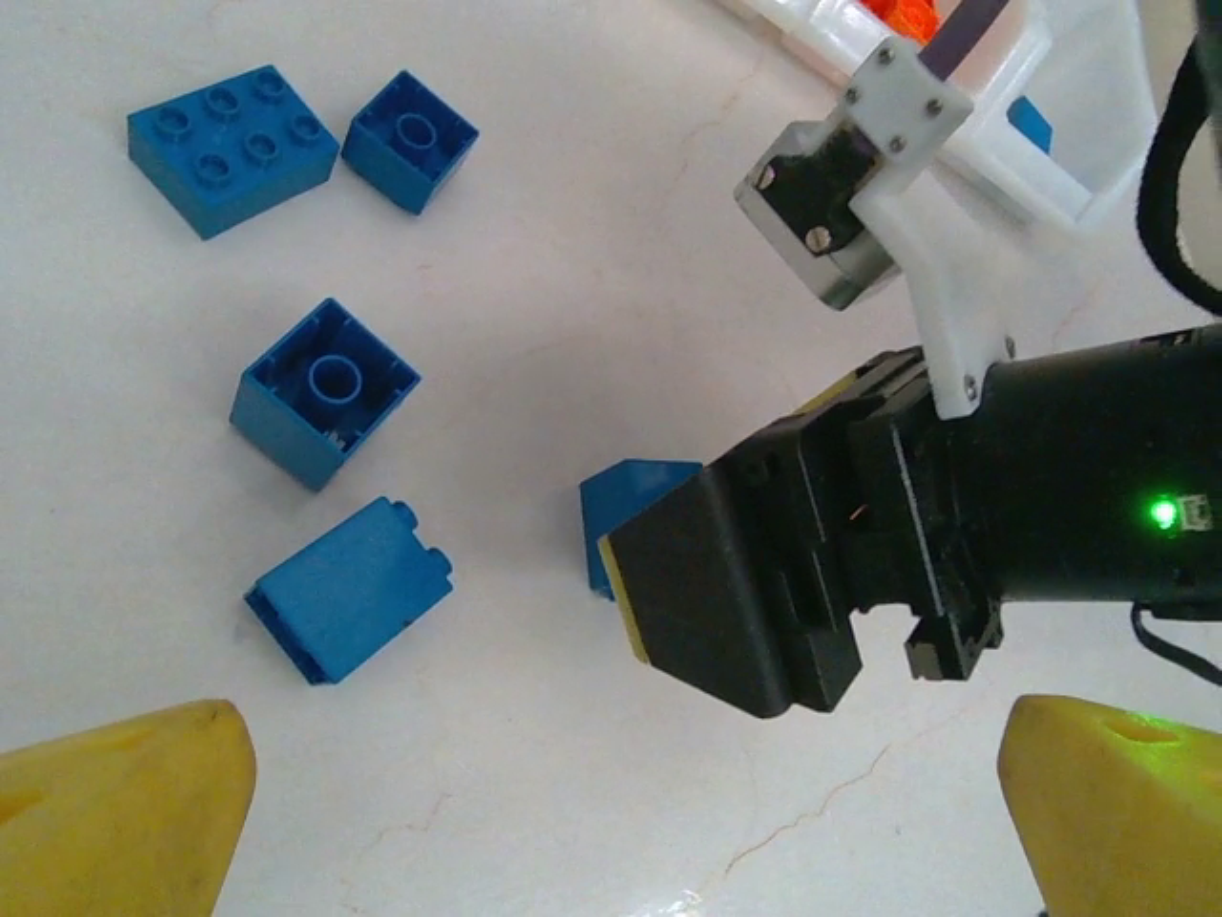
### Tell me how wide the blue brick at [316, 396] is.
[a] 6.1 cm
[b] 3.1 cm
[b] 3.1 cm

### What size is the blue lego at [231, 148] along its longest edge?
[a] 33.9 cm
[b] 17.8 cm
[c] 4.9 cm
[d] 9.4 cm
[c] 4.9 cm

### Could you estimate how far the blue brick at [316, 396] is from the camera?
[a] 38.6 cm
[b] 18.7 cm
[b] 18.7 cm

